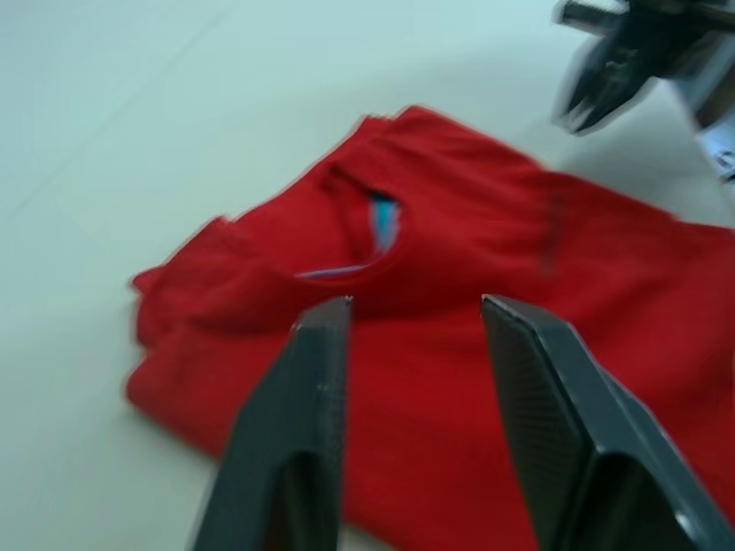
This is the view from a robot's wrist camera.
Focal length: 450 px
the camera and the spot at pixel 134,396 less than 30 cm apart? Yes.
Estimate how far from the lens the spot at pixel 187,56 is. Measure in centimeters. 31.5
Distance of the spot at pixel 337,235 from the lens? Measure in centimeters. 22.3
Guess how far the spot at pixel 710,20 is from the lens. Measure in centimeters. 22.1
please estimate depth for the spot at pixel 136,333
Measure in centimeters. 19.3
